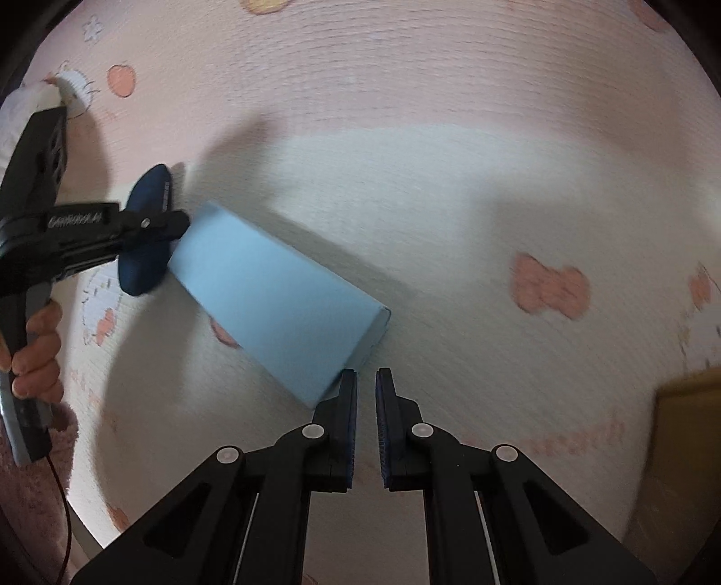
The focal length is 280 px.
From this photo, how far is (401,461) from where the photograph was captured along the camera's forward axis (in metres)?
0.066

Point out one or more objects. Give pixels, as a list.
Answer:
- fuzzy pink fabric [27,495]
- brown cardboard container [681,450]
- light blue box [275,311]

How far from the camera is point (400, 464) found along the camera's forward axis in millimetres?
65
